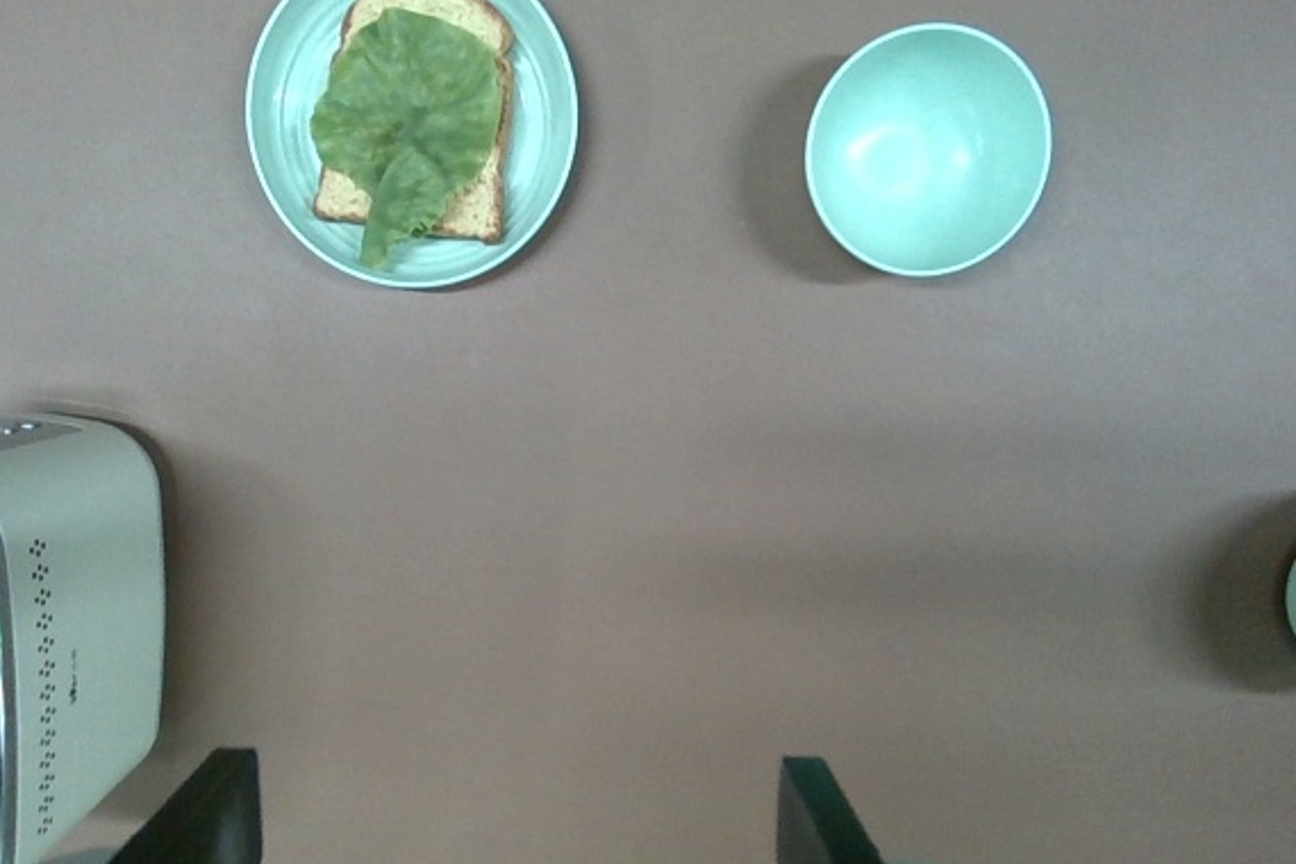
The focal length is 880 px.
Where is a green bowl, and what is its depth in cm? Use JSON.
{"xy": [928, 142], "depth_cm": 52.5}
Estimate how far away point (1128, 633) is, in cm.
58.6
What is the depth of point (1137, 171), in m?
0.536
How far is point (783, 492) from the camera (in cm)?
57.7
